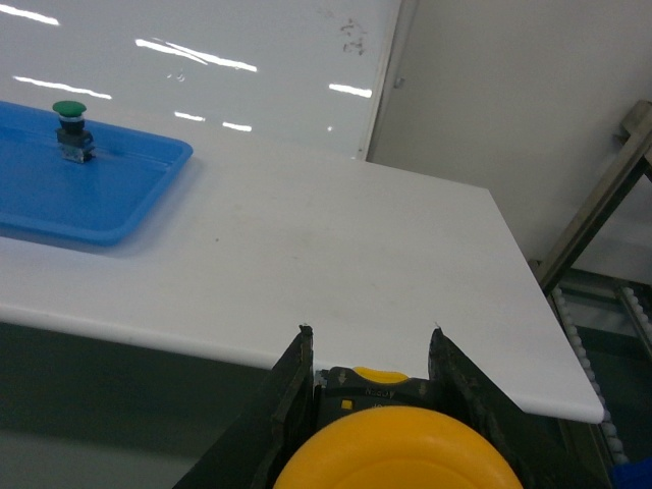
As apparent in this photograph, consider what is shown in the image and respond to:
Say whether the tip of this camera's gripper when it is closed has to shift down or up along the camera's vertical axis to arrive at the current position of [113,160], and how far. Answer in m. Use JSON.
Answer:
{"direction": "up", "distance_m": 0.164}

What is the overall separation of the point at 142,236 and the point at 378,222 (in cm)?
33.2

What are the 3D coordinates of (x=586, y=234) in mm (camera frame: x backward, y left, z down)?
(-1065, -649, -54)

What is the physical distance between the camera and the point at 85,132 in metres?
0.567

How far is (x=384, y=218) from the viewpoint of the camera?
0.651m

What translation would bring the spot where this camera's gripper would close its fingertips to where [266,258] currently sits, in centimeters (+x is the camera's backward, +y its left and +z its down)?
(-41.5, 9.3, -2.0)

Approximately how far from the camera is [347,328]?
457 millimetres

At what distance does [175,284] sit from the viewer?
1.480 feet

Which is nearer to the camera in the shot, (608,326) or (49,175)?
(49,175)

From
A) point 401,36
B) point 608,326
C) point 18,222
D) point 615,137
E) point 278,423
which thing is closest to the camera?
point 278,423

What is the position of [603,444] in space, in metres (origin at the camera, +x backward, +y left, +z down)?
(-0.992, -0.643, 0.451)

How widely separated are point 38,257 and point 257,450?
484 mm

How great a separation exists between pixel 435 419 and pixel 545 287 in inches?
49.46

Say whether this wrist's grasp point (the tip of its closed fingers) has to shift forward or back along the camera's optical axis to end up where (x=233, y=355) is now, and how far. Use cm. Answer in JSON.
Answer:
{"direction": "forward", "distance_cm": 30.3}

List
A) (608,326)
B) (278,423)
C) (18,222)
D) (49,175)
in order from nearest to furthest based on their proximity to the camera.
(278,423) → (18,222) → (49,175) → (608,326)

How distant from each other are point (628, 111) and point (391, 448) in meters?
1.290

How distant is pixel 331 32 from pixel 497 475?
809 millimetres

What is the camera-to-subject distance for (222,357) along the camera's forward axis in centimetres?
40.4

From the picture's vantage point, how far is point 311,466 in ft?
0.206

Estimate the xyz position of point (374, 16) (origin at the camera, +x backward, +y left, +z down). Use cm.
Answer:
(-74.2, -7.2, -43.1)

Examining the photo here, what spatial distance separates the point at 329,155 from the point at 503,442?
746 mm

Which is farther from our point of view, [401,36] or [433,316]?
[401,36]

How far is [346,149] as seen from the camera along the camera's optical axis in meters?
0.804

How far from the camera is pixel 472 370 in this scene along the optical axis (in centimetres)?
8.2

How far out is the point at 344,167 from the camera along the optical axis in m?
0.751

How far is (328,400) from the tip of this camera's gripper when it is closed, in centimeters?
2.0

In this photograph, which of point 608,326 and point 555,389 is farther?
point 608,326
